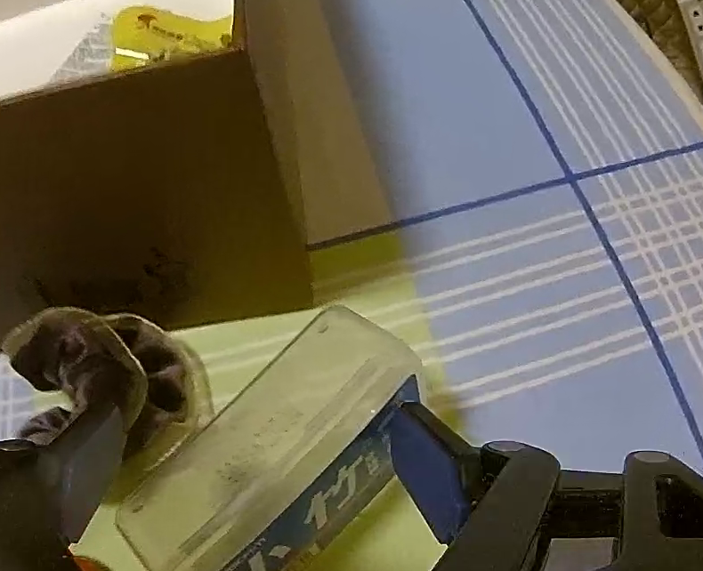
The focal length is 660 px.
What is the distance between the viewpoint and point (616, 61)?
0.292m

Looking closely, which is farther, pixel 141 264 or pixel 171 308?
pixel 171 308

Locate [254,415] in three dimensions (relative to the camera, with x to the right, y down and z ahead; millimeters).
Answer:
(-24, 32, 162)

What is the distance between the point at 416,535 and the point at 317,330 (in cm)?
7.4

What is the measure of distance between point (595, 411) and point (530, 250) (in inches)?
2.61

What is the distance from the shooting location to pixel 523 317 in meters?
0.230

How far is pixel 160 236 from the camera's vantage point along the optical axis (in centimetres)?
19.2

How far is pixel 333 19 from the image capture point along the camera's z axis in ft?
1.062

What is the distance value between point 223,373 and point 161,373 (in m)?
0.023

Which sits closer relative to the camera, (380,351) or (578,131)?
(380,351)

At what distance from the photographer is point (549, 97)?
282mm

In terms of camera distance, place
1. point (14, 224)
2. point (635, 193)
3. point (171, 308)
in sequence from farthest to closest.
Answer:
point (635, 193) → point (171, 308) → point (14, 224)

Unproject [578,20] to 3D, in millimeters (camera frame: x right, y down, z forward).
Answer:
(120, -133, 308)

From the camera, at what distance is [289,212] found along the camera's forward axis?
19.1 centimetres

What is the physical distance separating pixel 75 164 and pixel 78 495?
9.5 centimetres

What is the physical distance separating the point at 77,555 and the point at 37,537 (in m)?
0.153

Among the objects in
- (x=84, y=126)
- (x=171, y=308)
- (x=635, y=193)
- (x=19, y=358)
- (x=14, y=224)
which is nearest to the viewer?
(x=84, y=126)

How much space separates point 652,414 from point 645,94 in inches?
6.05

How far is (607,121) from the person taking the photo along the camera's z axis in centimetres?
27.3

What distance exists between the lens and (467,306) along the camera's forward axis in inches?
9.24

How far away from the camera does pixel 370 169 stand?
0.270 metres

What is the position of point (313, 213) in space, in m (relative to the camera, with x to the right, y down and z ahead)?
(-0.015, -0.029, 0.261)

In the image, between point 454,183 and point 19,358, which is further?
point 454,183
